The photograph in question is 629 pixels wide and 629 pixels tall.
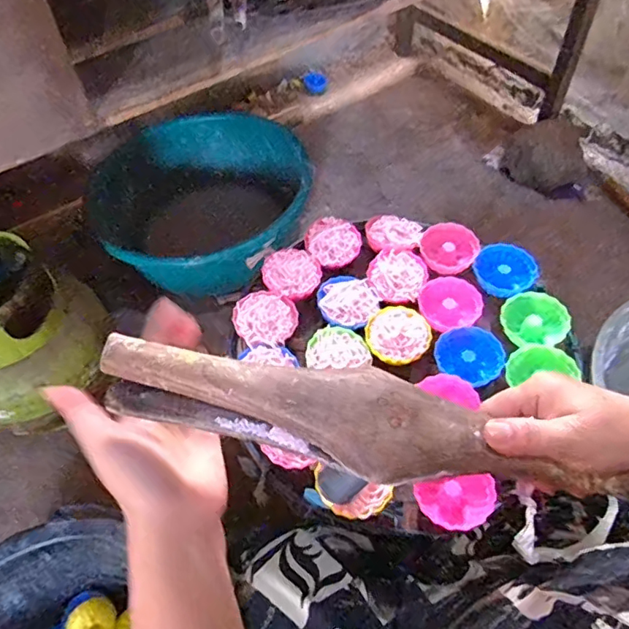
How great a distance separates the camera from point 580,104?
1218 mm

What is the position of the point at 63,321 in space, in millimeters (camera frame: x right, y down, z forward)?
(-387, 10, 819)

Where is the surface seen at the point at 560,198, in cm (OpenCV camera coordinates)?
(53.2, -25.1, 114.2)

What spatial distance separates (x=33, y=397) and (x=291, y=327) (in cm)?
48.8

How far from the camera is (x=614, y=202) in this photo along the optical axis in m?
1.087

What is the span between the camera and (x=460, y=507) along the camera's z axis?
1.390 feet

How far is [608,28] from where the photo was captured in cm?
108.7

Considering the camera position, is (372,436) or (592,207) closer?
(372,436)

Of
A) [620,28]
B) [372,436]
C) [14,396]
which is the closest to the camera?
[372,436]

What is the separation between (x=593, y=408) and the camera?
0.314m

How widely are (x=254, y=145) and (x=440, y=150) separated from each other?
0.453 metres

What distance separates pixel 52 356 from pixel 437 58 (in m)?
1.259

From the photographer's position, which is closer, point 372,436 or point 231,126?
point 372,436

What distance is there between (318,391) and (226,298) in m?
0.735

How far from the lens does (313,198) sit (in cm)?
120.2

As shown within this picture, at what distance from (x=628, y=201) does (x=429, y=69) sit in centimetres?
66.8

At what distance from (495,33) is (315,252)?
3.579 feet

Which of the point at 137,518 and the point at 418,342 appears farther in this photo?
the point at 418,342

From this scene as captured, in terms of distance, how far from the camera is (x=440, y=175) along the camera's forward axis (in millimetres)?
1234

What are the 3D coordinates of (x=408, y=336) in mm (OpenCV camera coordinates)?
(89, 21, 499)

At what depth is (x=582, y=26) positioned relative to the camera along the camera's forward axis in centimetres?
112.1

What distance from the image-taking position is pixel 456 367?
50.1cm

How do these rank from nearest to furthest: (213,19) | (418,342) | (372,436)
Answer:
(372,436)
(418,342)
(213,19)
